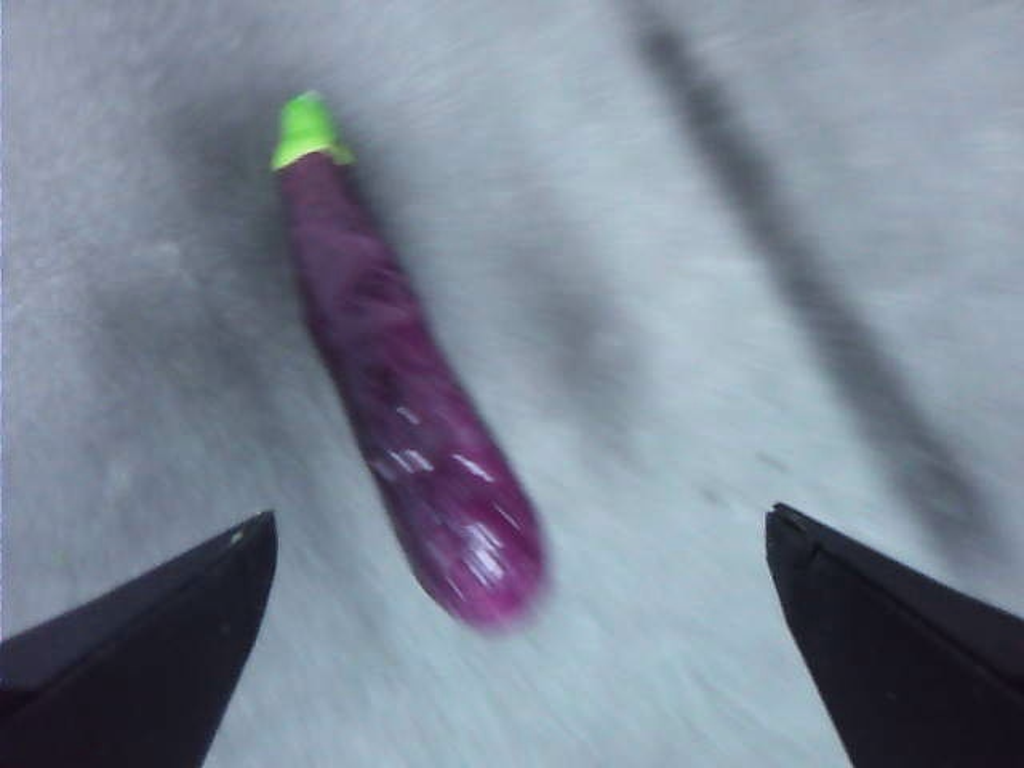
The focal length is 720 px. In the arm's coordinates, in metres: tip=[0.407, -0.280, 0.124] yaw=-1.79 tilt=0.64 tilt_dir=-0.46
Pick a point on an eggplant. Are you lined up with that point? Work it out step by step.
Eggplant: at (408, 402)
Spot straight below the gripper: (481, 547)
Offset right in the picture: about -0.021 m
Offset up in the picture: about 0.039 m
Picture right, in the arm's axes = (cos(yaw), sin(yaw)) = (cos(-1.79), sin(-1.79)) = (-0.217, -0.976)
Picture up, in the arm's axes = (-sin(yaw), cos(yaw)) = (0.976, -0.217)
Move = offset right * picture right + offset up * picture up = -0.021 * (-0.217, -0.976) + 0.039 * (0.976, -0.217) = (0.043, 0.012) m
Goal = tip + move = (0.407, -0.280) + (0.043, 0.012) = (0.450, -0.268) m
Length of the move = sqrt(0.043^2 + 0.012^2) = 0.045 m
Lined up (within 0.02 m)? 0.045 >= 0.02, so no
